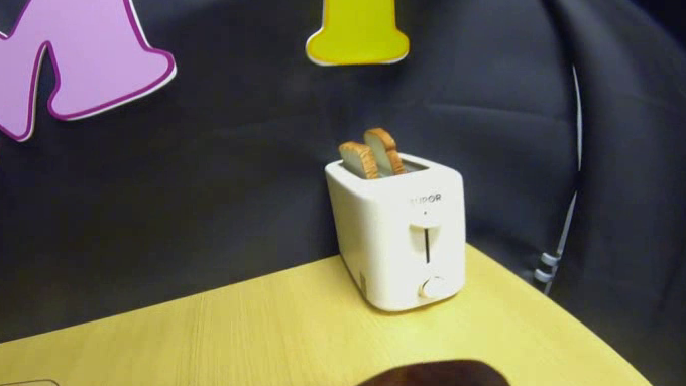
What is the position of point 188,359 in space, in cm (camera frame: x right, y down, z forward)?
(-18.0, 21.7, 30.4)

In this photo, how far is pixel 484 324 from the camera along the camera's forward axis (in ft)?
1.025

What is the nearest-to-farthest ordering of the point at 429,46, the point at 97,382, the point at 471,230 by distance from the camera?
the point at 97,382 < the point at 429,46 < the point at 471,230

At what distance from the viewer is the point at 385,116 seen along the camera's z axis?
0.475 m

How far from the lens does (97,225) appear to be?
34.2 cm

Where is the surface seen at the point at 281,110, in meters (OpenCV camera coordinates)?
(-0.072, -0.124, 0.405)

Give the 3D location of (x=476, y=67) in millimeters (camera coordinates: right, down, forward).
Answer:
(223, -245, 465)

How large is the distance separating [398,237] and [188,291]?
0.349 metres

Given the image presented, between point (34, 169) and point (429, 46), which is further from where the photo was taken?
point (429, 46)

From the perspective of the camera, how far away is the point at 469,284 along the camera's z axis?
39.3 centimetres

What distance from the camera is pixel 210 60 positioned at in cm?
33.4

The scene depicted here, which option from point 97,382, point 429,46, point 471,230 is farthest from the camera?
point 471,230

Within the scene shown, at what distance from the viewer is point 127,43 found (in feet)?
0.870

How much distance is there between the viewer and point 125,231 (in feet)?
1.202

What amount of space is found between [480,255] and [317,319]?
26.9 cm

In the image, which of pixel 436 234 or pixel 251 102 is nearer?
pixel 436 234

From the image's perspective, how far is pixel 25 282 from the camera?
302 mm

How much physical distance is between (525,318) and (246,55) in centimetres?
46.8

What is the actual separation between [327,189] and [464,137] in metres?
0.246

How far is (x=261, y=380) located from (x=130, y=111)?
14.55 inches

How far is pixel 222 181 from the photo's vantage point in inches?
16.07

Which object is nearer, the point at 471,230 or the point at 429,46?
the point at 429,46

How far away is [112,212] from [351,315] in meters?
0.344
